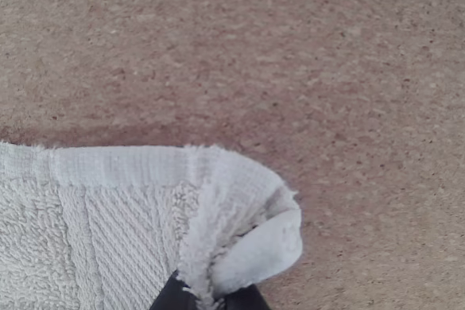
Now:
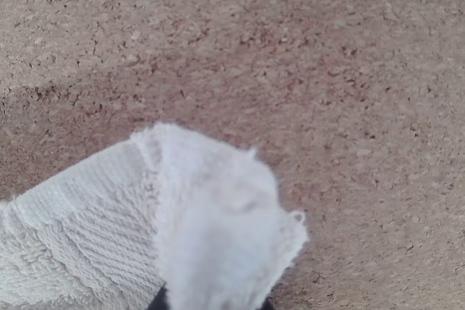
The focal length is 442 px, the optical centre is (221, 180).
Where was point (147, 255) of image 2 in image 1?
moved
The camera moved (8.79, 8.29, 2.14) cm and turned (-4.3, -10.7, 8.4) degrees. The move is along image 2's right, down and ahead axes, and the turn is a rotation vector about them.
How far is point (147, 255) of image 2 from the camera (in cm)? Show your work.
Match in image 1: it moved, so can't triangulate
Estimated depth ≈ 9.8 cm
